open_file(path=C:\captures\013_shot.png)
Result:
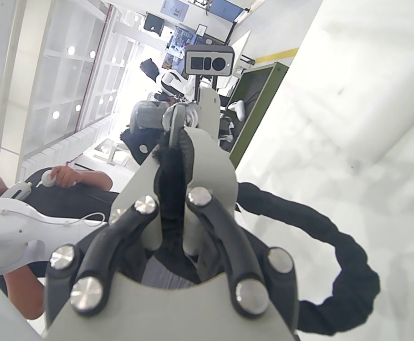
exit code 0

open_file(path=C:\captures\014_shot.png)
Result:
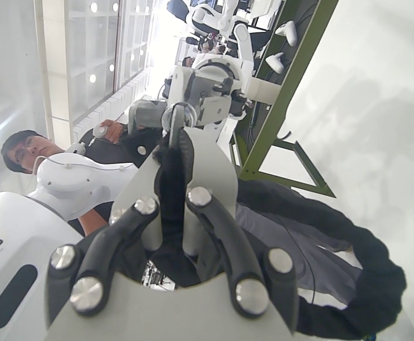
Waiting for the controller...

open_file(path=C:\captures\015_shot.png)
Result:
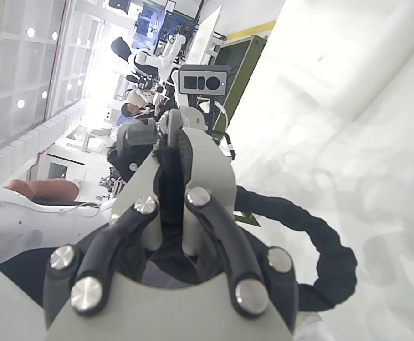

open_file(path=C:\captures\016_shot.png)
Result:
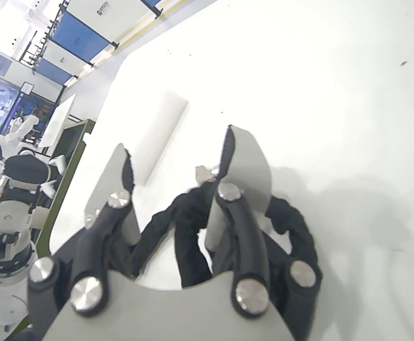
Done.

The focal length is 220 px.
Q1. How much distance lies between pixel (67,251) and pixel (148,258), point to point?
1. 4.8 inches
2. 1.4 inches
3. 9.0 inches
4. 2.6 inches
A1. 3

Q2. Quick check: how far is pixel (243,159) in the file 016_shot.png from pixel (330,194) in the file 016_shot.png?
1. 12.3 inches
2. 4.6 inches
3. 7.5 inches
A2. 2

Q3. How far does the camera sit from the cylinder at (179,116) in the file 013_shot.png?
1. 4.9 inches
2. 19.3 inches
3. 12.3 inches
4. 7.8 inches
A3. 1

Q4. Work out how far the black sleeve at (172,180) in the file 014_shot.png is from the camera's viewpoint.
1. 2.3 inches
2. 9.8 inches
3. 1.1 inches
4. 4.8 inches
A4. 4

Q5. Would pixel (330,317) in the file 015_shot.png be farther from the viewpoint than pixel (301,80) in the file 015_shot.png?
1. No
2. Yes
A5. 1

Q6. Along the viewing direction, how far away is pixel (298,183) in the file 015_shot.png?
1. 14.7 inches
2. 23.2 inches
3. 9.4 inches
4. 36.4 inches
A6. 1

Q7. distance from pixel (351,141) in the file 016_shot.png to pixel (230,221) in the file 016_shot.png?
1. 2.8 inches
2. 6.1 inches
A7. 2

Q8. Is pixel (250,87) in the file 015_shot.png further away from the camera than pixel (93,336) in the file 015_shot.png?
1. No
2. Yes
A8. 2

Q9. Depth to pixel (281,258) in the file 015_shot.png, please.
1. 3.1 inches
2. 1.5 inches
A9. 1

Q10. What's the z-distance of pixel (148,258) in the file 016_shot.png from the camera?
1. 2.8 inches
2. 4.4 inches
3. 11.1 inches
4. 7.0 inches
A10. 3

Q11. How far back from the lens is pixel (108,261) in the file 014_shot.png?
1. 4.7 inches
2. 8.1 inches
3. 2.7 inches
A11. 3

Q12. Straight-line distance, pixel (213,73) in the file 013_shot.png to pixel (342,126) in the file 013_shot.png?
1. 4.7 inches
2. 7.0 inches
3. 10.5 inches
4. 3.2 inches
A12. 2

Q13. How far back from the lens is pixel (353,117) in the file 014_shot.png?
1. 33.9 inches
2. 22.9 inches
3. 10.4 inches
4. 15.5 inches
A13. 4

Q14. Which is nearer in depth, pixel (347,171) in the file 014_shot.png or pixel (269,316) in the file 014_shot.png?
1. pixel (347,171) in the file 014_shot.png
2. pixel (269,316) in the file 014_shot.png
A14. 2

